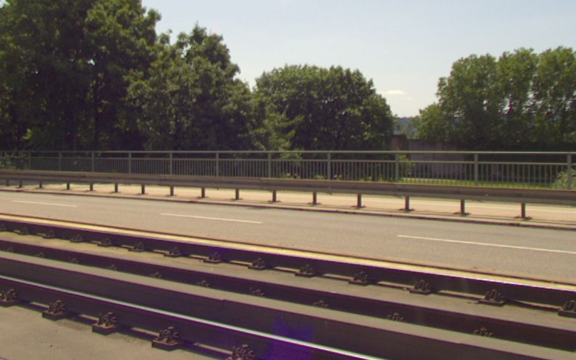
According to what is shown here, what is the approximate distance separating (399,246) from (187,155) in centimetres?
2062

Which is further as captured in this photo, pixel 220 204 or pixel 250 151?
pixel 250 151

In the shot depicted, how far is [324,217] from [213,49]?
2027 centimetres

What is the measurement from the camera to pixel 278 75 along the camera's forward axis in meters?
76.6

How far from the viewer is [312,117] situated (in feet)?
236

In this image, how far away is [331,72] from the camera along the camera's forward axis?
75.0 m

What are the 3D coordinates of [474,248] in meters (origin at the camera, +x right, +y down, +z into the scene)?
(2.90, 1.03, 11.74)

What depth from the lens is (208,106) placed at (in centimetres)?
3130

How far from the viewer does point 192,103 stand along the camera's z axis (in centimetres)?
3538

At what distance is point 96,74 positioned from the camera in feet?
121

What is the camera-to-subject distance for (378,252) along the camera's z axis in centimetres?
1077

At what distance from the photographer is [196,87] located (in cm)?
3207

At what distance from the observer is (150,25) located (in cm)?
3517

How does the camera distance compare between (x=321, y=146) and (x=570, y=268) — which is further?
(x=321, y=146)

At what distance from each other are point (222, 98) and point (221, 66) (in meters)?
3.67

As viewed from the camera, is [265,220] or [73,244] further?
[265,220]

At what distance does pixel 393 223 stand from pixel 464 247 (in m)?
4.47

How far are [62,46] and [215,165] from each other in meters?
12.1

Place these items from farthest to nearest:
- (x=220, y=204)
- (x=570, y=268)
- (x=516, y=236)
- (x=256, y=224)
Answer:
(x=220, y=204)
(x=256, y=224)
(x=516, y=236)
(x=570, y=268)

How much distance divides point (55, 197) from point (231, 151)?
10342 mm

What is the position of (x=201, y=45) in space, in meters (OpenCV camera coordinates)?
(-4.65, -7.02, 37.34)

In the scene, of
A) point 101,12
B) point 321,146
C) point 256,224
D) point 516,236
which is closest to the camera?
point 516,236

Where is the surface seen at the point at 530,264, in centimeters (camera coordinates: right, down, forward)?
(317, 107, 992)
